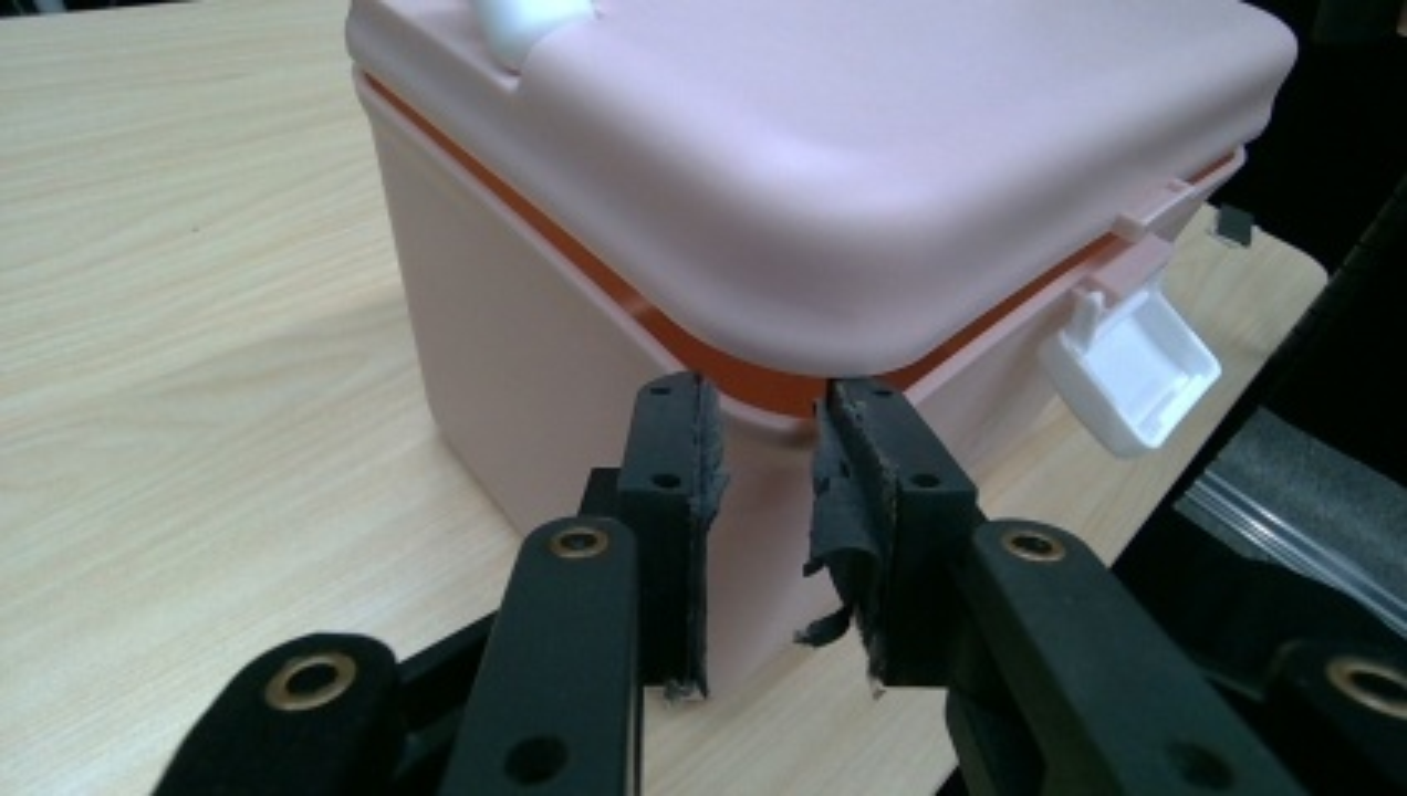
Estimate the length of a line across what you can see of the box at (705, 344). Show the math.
Actual size: about 21.1 cm
Edge pixels: (419, 344), (1202, 344)
Size in the image = 1202 - 419 = 783 px
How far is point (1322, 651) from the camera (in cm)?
6.0
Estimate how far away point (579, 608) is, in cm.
6.1
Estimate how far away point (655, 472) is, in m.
0.08
